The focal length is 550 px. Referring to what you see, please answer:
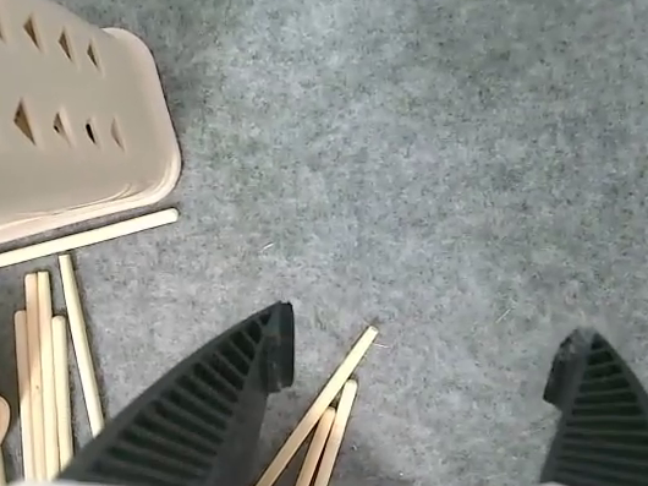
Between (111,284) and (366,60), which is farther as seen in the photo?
(111,284)

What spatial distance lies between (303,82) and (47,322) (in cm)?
15.1

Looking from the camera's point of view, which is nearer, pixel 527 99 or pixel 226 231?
pixel 527 99

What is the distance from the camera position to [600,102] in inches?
8.18

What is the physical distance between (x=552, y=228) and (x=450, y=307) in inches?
2.01

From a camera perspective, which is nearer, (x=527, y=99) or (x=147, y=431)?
(x=147, y=431)

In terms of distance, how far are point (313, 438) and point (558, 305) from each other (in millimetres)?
116

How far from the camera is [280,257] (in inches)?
9.12

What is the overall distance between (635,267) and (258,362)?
0.17 m

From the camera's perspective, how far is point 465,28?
20.9 cm

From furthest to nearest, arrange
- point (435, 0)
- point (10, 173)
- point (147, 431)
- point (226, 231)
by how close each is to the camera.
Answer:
point (226, 231), point (435, 0), point (10, 173), point (147, 431)

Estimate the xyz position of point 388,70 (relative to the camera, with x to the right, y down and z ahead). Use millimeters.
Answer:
(25, -68, 215)

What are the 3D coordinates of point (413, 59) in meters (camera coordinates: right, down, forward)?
(0.035, -0.072, 0.213)

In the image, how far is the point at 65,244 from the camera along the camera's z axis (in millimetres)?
238

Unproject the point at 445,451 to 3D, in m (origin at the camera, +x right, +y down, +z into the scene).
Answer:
(0.052, 0.088, 0.236)

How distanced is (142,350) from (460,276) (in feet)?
0.46

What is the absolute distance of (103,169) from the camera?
0.18 m

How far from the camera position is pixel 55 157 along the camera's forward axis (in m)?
0.15

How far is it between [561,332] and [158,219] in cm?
17.2

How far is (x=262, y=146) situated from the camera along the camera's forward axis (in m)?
0.23

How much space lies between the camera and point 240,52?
0.22m

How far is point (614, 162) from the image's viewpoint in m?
0.21

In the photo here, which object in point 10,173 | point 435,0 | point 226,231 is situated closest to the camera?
point 10,173
